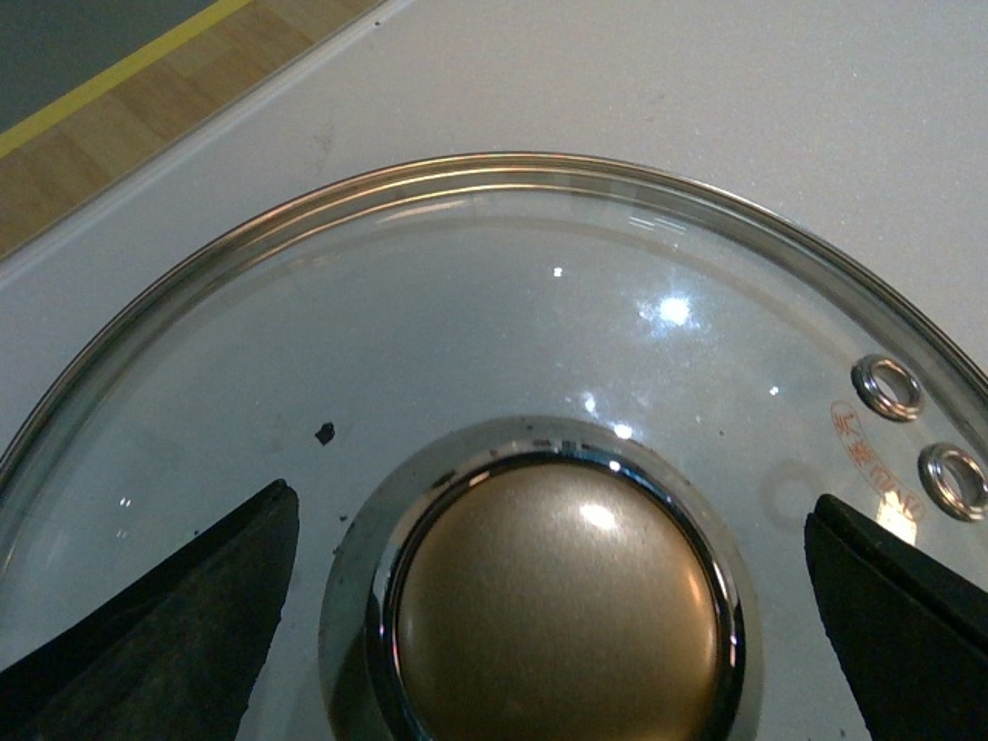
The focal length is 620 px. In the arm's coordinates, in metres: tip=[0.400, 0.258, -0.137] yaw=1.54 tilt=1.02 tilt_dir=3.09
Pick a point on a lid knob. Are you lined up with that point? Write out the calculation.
Lid knob: pixel (564, 610)
Where the gripper would land if lowered straight down: (545, 507)
Error right in the picture ≈ 0.000 m
Error up in the picture ≈ -0.018 m
Picture right, in the arm's axes = (cos(yaw), sin(yaw)) = (cos(1.54), sin(1.54)) = (0.031, 1.000)
Picture up, in the arm's axes = (-sin(yaw), cos(yaw)) = (-1.000, 0.031)
Move = error right × picture right + error up × picture up = 0.000 × (0.031, 1.000) + (-0.018) × (-1.000, 0.031) = (0.018, -0.001) m
Target = tip + move = (0.400, 0.258) + (0.018, -0.001) = (0.418, 0.257) m
Length of the move = √(0.018² + (-0.001)²) = 0.018 m
Lined up (within 0.02 m)? 0.018 < 0.02, so yes
